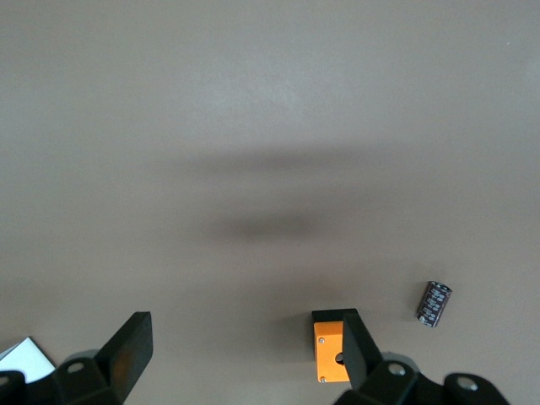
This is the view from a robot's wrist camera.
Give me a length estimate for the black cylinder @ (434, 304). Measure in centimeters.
6.6 centimeters or so.
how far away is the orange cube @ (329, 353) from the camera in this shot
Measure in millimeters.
459 millimeters from the camera.
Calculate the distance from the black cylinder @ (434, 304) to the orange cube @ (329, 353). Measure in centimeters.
Best guess: 17.3 centimeters.
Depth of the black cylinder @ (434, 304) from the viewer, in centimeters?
Around 47.9 centimeters.
